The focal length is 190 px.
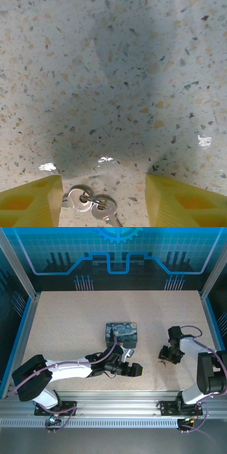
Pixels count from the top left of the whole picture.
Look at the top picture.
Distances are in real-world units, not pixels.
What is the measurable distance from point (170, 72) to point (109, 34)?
0.089 ft

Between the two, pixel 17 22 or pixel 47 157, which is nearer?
pixel 17 22

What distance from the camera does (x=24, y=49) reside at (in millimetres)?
74

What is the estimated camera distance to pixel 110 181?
3.74 inches

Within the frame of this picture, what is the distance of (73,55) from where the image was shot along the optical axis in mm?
73

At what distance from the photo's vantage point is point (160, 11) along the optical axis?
0.215ft

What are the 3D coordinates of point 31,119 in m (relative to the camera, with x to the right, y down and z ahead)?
(-0.039, 0.003, 0.086)

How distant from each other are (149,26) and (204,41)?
0.020 meters

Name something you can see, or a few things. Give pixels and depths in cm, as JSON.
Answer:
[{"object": "tabletop", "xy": [89, 71], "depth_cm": 7.5}, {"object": "key", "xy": [89, 201], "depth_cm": 10.1}]

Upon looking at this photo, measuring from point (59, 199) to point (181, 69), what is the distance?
0.081m

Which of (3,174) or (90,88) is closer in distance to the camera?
(90,88)

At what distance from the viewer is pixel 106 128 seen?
3.30 inches

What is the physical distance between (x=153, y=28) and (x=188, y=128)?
0.141 ft

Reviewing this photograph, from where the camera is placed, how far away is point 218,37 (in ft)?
0.221

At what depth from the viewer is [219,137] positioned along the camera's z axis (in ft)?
0.266

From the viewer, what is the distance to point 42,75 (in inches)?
3.05

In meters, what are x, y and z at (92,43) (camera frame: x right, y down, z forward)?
(-0.008, -0.027, 0.071)
